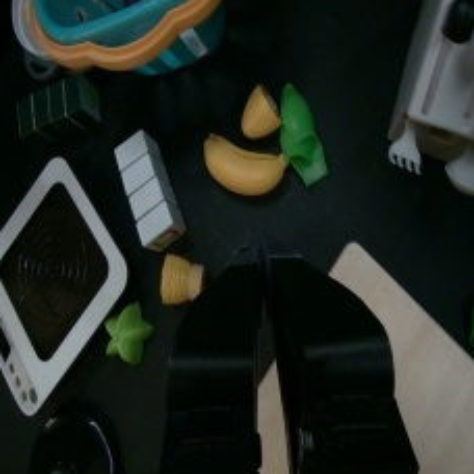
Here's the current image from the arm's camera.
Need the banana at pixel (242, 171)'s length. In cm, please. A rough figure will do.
Estimated 8 cm.

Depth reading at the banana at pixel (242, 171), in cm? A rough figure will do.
Its depth is about 32 cm.

